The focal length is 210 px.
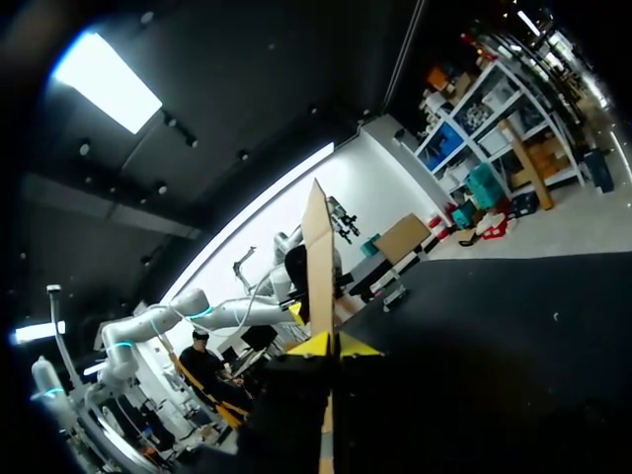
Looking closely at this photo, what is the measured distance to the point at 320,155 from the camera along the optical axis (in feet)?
10.243

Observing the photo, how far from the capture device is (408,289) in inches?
24.43

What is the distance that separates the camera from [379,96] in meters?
2.808

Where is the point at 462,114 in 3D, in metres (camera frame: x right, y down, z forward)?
(1.574, -1.657, 1.658)

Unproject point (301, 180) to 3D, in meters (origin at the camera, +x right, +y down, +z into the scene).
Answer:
(-0.494, -1.277, 3.430)

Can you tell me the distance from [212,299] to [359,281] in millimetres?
3188

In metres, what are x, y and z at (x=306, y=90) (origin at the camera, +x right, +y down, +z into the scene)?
(-0.352, -2.453, 2.386)

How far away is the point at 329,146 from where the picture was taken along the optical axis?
3043mm

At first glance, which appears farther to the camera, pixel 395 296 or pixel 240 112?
pixel 240 112

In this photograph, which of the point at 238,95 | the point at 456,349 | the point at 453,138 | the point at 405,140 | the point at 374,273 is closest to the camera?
the point at 456,349

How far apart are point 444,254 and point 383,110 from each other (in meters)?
2.755

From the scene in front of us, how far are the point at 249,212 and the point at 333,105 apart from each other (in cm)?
245.5

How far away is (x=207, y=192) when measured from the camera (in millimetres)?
2995

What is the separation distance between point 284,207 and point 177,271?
2544 mm

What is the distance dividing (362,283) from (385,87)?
3401 millimetres

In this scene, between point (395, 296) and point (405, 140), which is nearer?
point (395, 296)

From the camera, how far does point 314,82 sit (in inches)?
90.41

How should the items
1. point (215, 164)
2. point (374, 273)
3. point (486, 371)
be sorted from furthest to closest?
point (215, 164)
point (374, 273)
point (486, 371)

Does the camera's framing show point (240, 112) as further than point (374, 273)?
Yes

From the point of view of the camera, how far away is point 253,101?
79.72 inches

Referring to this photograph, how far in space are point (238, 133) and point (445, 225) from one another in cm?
364.1

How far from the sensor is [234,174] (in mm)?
3135

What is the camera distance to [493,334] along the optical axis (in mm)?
205
